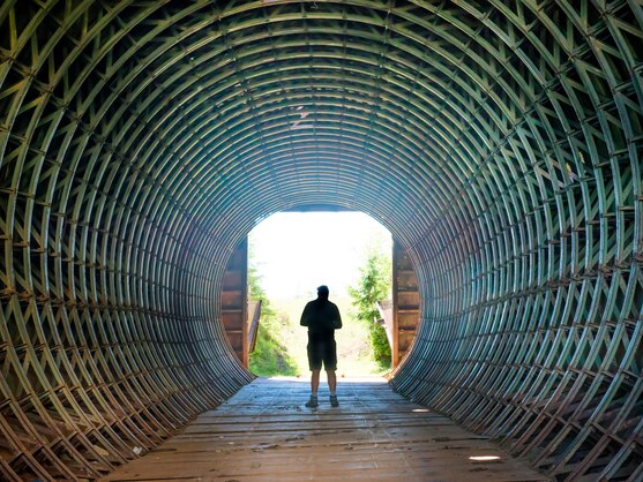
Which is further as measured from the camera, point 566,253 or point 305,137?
point 305,137

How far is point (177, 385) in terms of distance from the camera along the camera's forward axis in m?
11.8

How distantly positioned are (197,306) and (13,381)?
10.7 m

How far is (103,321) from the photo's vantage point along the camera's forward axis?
9.91 metres

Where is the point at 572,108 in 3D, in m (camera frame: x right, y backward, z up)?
(3.52, -8.19, 1.86)

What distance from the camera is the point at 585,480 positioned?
5.91m

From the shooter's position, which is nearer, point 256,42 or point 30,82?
point 30,82

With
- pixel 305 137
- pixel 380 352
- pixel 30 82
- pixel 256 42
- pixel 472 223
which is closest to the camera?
pixel 30 82

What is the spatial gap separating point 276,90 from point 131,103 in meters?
3.68

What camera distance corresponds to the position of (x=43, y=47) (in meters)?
6.53

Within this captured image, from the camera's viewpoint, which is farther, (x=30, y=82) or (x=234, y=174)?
(x=234, y=174)

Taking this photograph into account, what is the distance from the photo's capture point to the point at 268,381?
21294 millimetres

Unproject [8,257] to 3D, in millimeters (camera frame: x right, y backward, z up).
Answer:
(-3473, -6612, -186)

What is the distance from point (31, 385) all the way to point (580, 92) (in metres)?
7.67

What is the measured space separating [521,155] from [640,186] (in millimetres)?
3326

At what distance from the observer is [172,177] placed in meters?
12.4

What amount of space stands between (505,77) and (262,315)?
38.4 metres

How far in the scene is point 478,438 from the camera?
8.82 m

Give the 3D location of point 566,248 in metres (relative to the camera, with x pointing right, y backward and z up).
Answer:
(3.58, -8.54, -0.11)

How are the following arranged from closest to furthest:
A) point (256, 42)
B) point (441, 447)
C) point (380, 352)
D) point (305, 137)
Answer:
1. point (441, 447)
2. point (256, 42)
3. point (305, 137)
4. point (380, 352)

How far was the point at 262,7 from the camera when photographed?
9357 mm

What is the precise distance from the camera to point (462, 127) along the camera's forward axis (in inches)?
429

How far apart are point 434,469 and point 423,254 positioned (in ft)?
37.4
